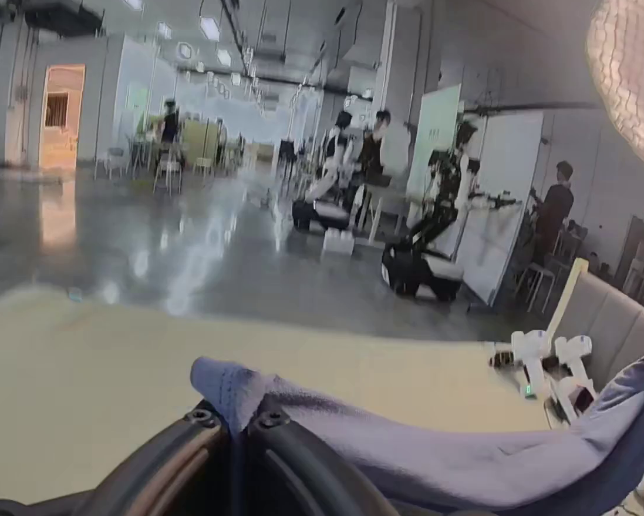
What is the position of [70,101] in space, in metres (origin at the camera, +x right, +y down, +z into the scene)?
(-4.823, -3.220, 4.810)

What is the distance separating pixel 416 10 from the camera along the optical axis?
4.96 meters

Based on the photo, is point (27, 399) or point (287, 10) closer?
point (27, 399)

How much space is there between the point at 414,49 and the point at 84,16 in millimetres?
6161

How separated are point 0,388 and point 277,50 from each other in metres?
7.97

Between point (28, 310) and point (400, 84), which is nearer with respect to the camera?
point (28, 310)

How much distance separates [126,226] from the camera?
9.450ft

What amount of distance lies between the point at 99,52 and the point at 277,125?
4.02 m

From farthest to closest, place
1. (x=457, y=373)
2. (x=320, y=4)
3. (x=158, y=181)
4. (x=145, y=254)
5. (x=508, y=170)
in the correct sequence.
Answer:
(x=320, y=4)
(x=158, y=181)
(x=508, y=170)
(x=145, y=254)
(x=457, y=373)

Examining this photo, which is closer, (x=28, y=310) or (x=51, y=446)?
(x=51, y=446)

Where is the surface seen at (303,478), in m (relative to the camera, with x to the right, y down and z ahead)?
(-0.002, 0.052, 0.068)

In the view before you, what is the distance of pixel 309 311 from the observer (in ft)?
6.97

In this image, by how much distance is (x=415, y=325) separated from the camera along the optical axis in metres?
2.29

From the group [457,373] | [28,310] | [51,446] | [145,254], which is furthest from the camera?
[145,254]

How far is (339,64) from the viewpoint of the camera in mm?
6550

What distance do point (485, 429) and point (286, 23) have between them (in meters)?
8.09

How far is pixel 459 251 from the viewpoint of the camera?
11.621 ft

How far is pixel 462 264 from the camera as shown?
11.298 ft

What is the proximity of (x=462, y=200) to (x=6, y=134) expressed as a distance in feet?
24.43

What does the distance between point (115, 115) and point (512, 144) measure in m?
6.33

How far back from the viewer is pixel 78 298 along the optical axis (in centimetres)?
77.6

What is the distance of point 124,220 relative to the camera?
3.02 meters

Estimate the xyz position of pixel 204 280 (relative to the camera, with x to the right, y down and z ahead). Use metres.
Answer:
(-0.807, 0.155, 2.196)
